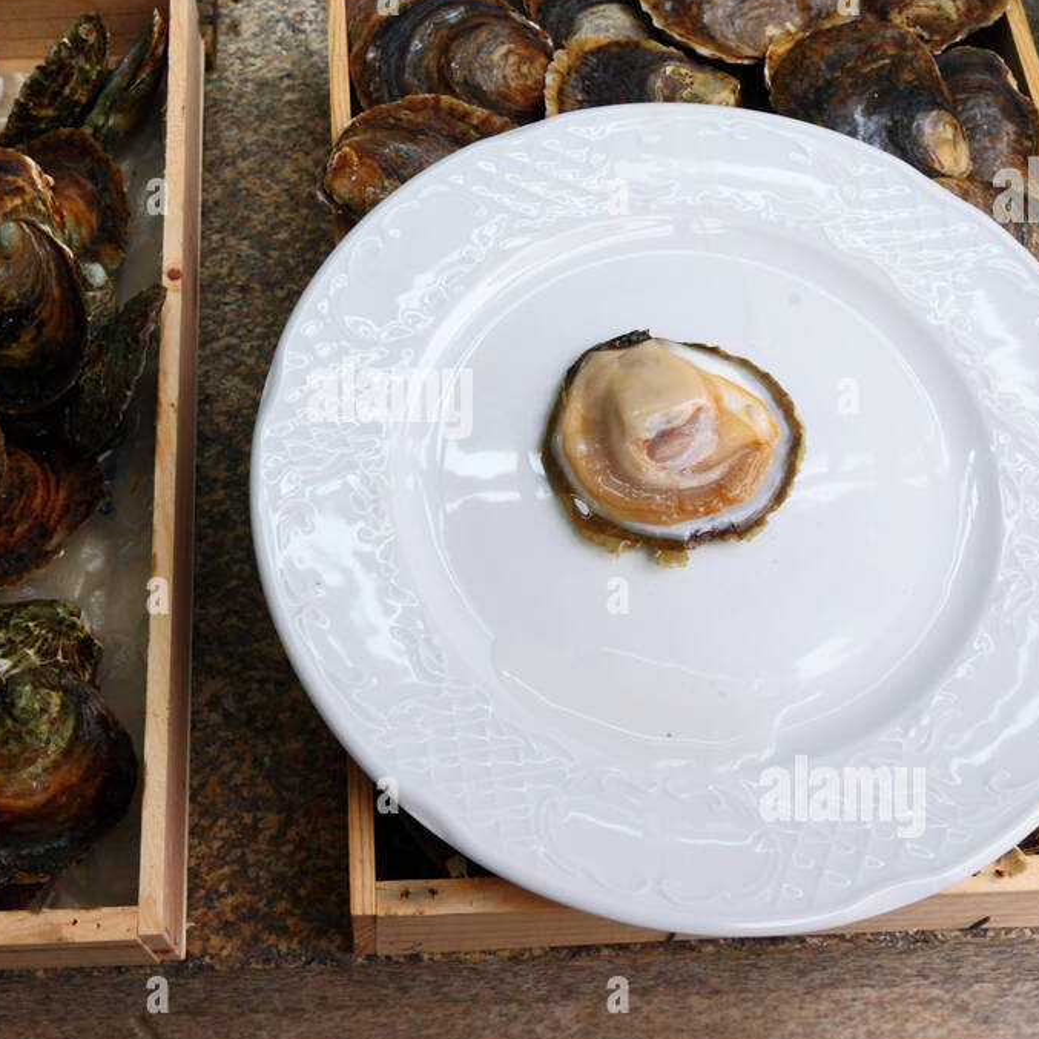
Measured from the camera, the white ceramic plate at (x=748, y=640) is 19.7 inches away.
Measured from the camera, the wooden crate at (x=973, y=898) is 21.0 inches away.
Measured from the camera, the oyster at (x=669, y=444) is 19.9 inches away.
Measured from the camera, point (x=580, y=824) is 18.5 inches away.
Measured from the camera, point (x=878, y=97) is 24.7 inches away.
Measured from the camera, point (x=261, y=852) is 24.0 inches away.
